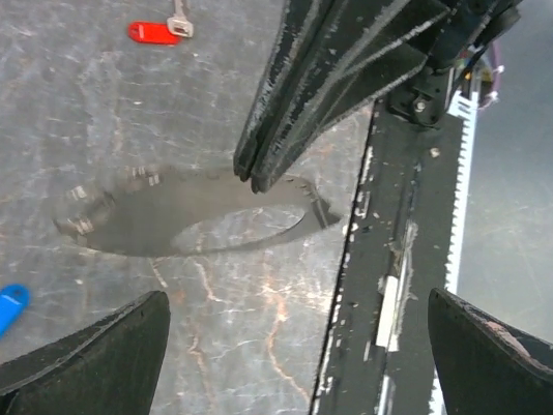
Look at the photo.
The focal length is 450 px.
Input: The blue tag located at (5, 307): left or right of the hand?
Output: Left.
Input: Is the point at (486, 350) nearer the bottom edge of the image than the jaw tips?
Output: Yes.
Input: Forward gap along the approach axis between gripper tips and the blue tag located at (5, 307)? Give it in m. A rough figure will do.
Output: Around 0.09 m.
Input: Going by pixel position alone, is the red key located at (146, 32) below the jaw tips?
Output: No.
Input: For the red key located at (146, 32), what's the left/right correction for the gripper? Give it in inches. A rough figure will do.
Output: Left 6 in.
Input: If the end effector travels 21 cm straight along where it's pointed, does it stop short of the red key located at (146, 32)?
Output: Yes.
